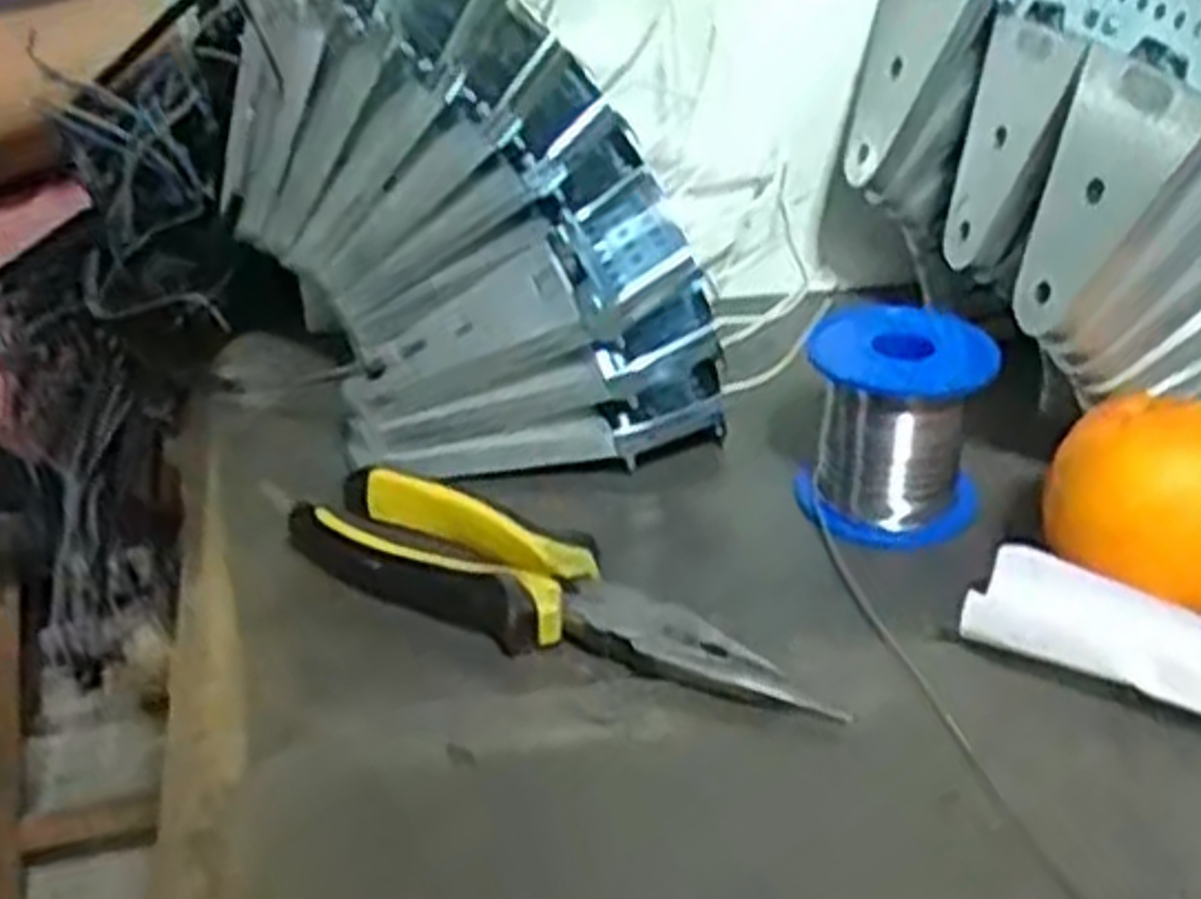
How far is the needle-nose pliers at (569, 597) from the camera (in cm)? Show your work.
Opposite edges: (302, 501), (846, 724)
Actual span across the line of sight ≈ 18.5 cm
Apparent span = √((846 − 302)² + (724 − 501)²) = 588 px
Focal length ≈ 1400 px
Distance = focal length × actual span ÷ apparent span = 1400 × 18.5 ÷ 588 = 44.0 cm
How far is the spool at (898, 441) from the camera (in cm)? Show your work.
Opposite edges: (898, 304), (898, 548)
Actual span across the line of sight ≈ 8.8 cm
Apparent span = 548 − 304 = 244 px
Distance = focal length × actual span ÷ apparent span = 1400 × 8.8 ÷ 244 = 50.5 cm
